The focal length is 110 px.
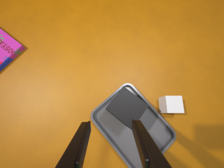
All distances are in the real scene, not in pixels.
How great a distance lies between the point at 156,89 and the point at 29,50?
0.868 feet

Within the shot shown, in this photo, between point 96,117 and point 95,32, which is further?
point 95,32

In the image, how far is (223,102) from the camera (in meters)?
0.219

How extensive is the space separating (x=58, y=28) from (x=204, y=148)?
0.363 metres

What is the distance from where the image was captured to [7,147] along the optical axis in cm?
18.5

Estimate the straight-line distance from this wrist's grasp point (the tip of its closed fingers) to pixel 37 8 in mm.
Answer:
304

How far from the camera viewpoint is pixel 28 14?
24.9 centimetres

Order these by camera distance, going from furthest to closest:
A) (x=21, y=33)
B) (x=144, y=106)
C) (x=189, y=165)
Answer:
(x=21, y=33)
(x=189, y=165)
(x=144, y=106)

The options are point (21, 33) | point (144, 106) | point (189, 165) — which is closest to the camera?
point (144, 106)

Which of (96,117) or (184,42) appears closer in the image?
(96,117)

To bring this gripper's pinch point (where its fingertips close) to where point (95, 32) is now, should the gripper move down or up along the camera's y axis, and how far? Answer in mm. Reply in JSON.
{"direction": "up", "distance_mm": 149}

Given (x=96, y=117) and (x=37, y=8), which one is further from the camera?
(x=37, y=8)

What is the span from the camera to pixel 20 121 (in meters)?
0.195

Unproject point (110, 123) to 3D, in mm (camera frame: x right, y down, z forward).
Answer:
(-2, 70, 198)

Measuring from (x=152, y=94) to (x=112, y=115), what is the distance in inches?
3.42

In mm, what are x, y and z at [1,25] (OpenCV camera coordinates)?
(-233, -123, 240)

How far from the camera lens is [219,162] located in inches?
7.60

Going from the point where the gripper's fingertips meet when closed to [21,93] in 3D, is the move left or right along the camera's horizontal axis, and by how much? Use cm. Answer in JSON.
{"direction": "left", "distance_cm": 16.4}

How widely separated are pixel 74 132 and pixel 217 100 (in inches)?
10.82

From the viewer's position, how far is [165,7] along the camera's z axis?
27.0 centimetres

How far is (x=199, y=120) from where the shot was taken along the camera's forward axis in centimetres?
20.9

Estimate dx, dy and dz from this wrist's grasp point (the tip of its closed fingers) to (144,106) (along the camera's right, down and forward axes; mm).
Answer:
(44, -7, 49)

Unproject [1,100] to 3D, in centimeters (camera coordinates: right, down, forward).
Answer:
(-19.7, 2.9, 20.3)

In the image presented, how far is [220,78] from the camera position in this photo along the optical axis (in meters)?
0.231

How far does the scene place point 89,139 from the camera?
193 mm

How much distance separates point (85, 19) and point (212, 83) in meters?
0.299

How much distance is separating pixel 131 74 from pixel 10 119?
0.754 feet
